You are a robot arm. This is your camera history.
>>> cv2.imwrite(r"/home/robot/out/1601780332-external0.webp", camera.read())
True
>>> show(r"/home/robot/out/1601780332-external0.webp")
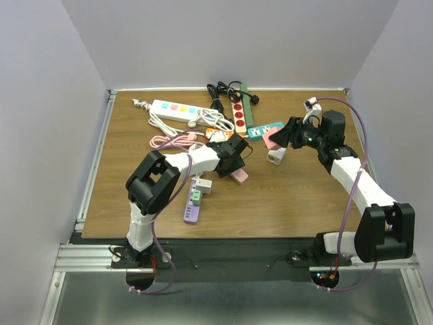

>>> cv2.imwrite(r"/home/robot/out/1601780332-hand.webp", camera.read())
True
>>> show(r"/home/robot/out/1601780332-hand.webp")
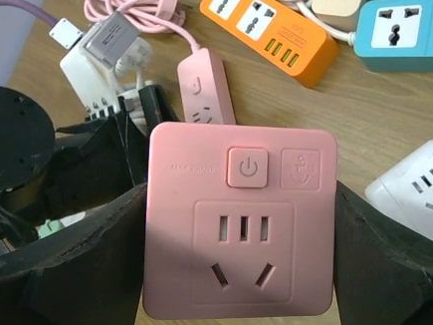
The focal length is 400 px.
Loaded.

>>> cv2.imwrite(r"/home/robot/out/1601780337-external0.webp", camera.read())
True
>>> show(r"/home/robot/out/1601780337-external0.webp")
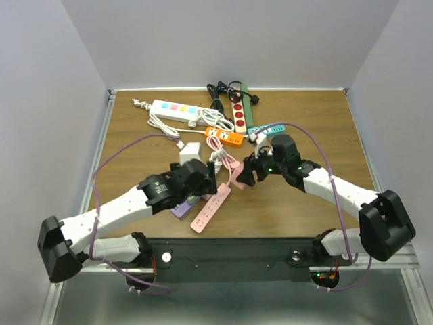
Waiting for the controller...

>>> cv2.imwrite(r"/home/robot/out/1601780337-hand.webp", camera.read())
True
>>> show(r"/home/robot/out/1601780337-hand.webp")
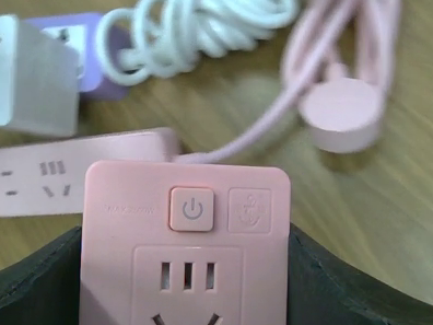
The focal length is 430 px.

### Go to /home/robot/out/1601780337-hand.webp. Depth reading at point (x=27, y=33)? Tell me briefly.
The camera is 22.2 cm from point (x=27, y=33).

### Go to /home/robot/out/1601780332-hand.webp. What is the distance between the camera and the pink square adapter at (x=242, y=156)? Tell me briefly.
That's 11.9 cm.

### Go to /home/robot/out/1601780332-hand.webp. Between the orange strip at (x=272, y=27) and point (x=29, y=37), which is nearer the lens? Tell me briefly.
It looks like the orange strip at (x=272, y=27) is nearer.

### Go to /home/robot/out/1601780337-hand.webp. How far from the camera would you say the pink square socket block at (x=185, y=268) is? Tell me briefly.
Maybe 11.9 cm.

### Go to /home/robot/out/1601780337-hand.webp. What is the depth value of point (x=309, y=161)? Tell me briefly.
I'd say 24.8 cm.

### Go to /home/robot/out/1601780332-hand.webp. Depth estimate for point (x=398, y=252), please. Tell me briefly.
It's about 7.9 cm away.

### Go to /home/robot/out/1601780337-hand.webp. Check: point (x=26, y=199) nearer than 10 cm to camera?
no

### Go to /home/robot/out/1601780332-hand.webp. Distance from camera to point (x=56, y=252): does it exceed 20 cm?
no

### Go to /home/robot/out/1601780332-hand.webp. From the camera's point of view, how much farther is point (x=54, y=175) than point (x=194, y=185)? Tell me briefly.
That's about 14.7 cm.

